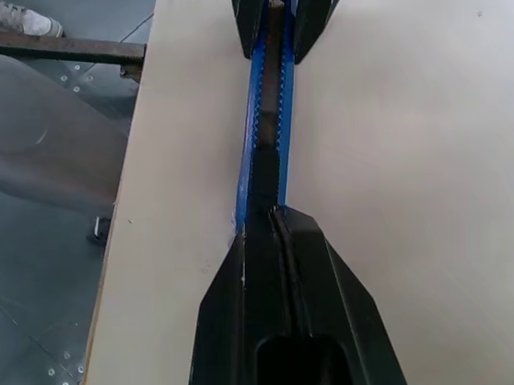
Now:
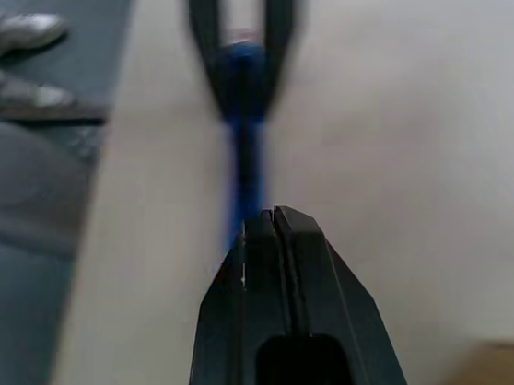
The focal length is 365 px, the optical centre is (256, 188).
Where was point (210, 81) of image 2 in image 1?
moved
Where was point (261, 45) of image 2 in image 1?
moved
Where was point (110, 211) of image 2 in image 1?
[127, 165]
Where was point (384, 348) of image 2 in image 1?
on the gripper
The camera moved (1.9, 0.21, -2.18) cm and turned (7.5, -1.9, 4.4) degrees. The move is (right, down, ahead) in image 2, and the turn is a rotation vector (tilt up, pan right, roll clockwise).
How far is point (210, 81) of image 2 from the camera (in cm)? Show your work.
Match in image 1: it moved, so can't triangulate
Depth ≈ 13.7 cm
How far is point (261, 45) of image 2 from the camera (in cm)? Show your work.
Match in image 1: it moved, so can't triangulate
Depth ≈ 13.9 cm
